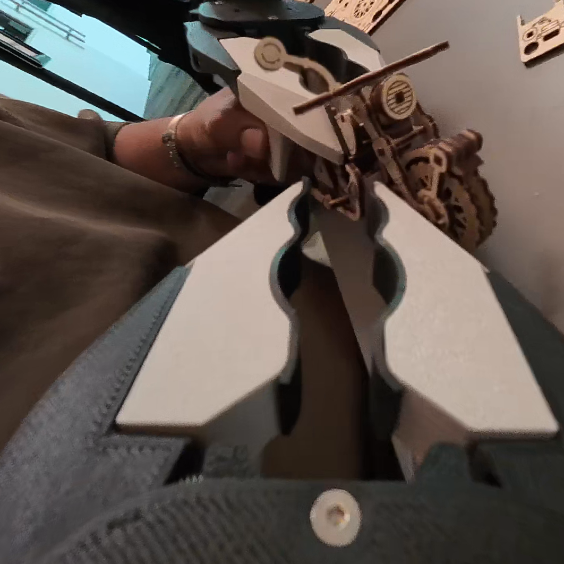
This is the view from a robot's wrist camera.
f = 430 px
Input: Need to know if the spot at (392,153) is further from the camera than the spot at (25,216).
Output: nope
Input: Give me the range from the camera to the spot at (540,353).
Output: 7.2 centimetres
Input: How far back from the lens is the spot at (344,271)?
Output: 24.4 centimetres
Input: which one closer to camera, the spot at (111,560) or the spot at (545,17)?
Output: the spot at (111,560)
Input: Check: the spot at (300,102) nearer than 10 centimetres to camera?
Output: nope
Input: Distance of the spot at (392,153) relative to the spot at (25,216)?
Output: 21.2 centimetres
